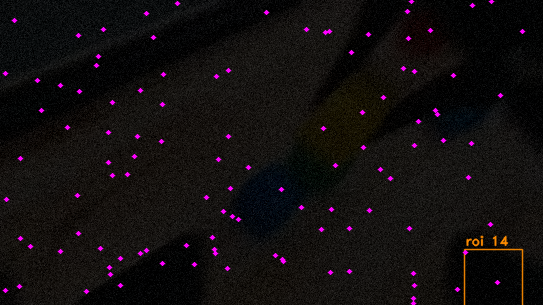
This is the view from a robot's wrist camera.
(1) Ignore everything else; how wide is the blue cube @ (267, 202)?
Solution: 4.3 centimetres
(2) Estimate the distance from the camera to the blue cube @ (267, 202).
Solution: 34.2 centimetres
